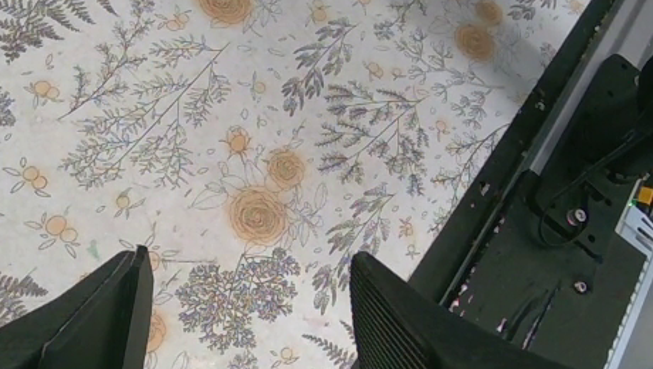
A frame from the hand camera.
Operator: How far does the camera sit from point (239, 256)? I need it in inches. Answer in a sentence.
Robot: The z-distance from the camera to point (239, 256) is 15.4 in.
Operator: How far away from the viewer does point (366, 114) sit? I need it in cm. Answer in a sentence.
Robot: In this image, the depth of point (366, 114) is roughly 47.0 cm.
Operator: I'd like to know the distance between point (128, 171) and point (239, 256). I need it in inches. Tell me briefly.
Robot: Straight-line distance, point (128, 171) to point (239, 256): 3.6 in.
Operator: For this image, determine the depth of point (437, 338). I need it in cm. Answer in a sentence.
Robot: Point (437, 338) sits 9.1 cm from the camera.
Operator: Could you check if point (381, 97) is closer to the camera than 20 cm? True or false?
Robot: False
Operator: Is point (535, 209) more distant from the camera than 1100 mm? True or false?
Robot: False
